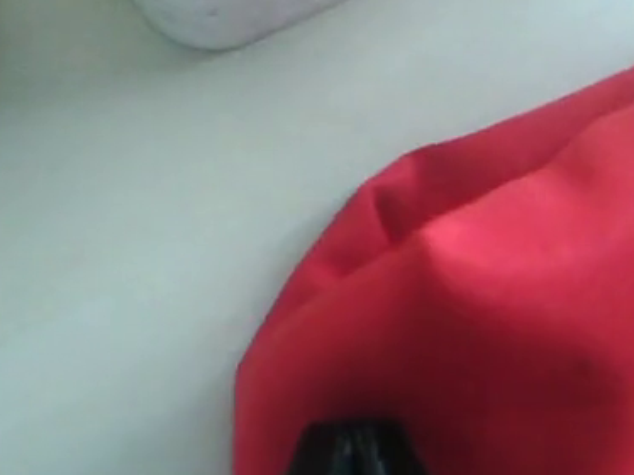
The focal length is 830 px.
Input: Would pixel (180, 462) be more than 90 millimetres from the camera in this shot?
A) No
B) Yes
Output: B) Yes
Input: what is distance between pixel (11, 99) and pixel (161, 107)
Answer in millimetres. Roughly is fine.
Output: 28 millimetres
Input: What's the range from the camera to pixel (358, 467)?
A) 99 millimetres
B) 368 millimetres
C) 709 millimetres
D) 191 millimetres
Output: A) 99 millimetres
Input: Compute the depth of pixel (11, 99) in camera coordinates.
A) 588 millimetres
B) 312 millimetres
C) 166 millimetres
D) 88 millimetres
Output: C) 166 millimetres
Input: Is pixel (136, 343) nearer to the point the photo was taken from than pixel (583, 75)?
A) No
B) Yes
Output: B) Yes
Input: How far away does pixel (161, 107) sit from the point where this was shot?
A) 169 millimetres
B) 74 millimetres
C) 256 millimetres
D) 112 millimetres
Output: A) 169 millimetres
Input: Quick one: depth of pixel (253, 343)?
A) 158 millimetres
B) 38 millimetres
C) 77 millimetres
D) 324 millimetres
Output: A) 158 millimetres
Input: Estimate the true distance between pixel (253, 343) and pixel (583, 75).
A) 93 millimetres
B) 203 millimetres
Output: A) 93 millimetres
